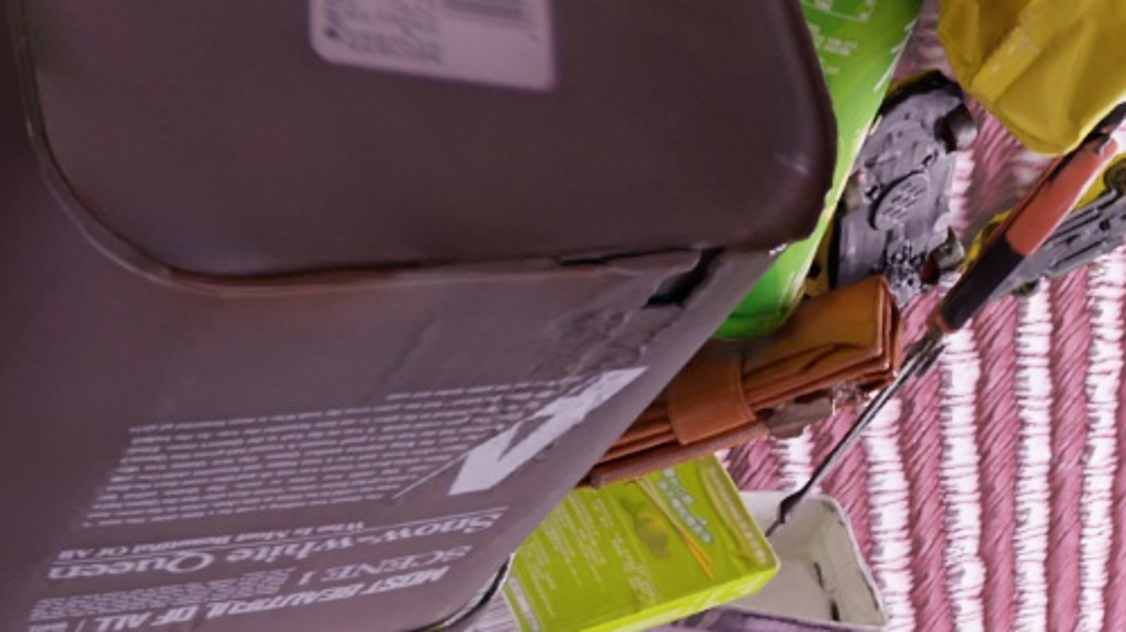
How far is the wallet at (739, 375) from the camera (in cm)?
77.4
